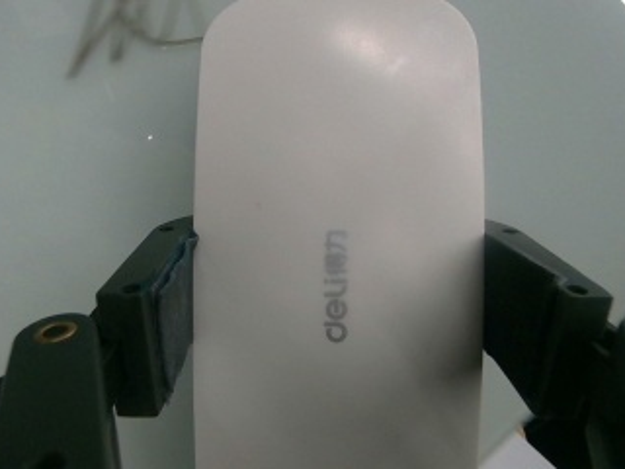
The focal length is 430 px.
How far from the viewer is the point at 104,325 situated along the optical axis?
67mm

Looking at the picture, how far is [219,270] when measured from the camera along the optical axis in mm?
89

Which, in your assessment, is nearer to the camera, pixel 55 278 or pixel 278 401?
pixel 278 401

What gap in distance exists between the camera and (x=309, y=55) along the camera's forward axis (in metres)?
0.09

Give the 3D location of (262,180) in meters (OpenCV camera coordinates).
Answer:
(-0.011, -0.011, 0.089)

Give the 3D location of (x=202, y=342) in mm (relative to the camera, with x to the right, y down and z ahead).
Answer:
(-23, 23, 89)

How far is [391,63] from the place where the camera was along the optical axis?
92mm

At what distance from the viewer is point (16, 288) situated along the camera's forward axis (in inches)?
7.32

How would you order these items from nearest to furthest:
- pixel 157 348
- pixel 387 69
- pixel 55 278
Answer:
pixel 157 348
pixel 387 69
pixel 55 278

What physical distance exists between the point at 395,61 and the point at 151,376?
7.9 cm

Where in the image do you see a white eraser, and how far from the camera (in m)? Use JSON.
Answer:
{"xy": [338, 223], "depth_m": 0.089}

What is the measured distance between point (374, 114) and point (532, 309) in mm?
49

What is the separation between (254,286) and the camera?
0.09 m

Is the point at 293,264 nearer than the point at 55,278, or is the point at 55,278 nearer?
the point at 293,264

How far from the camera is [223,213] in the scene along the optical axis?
0.09m

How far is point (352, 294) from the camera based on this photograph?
8.8 centimetres

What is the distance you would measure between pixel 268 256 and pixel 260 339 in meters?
0.02

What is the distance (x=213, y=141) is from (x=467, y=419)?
79 mm
